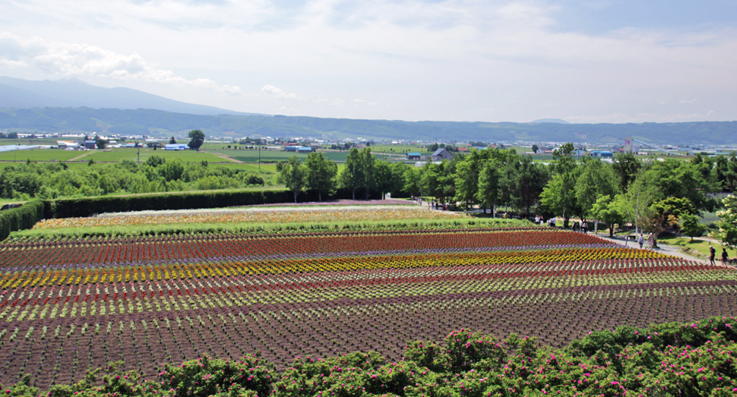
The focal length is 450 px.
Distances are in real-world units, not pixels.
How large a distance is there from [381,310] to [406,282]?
4.45m

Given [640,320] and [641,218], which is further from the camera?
[641,218]

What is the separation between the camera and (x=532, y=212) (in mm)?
56375

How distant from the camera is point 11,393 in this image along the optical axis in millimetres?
10062

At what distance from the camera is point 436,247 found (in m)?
32.1

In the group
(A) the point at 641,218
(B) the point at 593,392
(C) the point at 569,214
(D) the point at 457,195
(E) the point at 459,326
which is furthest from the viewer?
(D) the point at 457,195

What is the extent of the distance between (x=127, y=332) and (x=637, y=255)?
28462 millimetres

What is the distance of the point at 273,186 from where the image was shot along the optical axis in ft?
253

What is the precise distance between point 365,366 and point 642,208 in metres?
32.5

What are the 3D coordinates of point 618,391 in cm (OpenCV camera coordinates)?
(552, 427, 1005)

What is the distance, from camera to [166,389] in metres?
10.5

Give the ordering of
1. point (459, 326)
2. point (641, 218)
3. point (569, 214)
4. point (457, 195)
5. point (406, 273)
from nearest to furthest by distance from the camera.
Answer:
point (459, 326) → point (406, 273) → point (641, 218) → point (569, 214) → point (457, 195)

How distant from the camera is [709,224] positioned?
1829 inches

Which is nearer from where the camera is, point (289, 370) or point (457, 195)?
point (289, 370)

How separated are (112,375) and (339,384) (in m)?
6.44

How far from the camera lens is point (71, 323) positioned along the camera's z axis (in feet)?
50.6

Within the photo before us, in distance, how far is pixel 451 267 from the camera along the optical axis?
1014 inches

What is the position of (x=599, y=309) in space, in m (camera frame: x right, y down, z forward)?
(9.00, 4.33, 17.72)

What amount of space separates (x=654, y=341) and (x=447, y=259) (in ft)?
49.3

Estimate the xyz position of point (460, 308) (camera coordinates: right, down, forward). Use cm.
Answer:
(359, 432, 1781)

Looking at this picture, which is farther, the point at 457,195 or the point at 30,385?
the point at 457,195

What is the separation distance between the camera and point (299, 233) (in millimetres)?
36625

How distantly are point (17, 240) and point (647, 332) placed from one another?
119 ft
